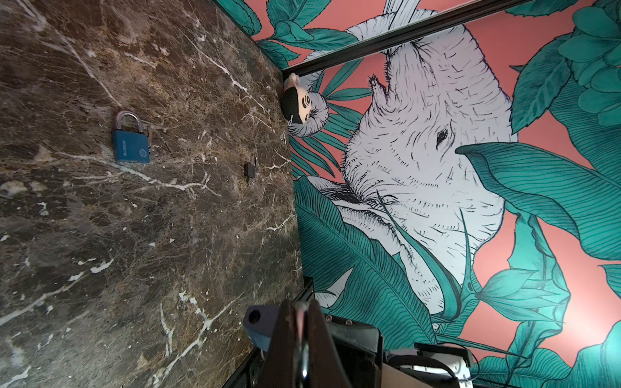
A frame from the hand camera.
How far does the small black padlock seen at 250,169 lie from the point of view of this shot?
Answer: 0.516 m.
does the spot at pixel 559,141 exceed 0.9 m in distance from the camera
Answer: No.
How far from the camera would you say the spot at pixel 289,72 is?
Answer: 0.804 m.
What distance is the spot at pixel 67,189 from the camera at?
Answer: 0.225 m.
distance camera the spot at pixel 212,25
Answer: 0.457 m.
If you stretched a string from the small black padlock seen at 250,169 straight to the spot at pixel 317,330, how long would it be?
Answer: 0.469 m.
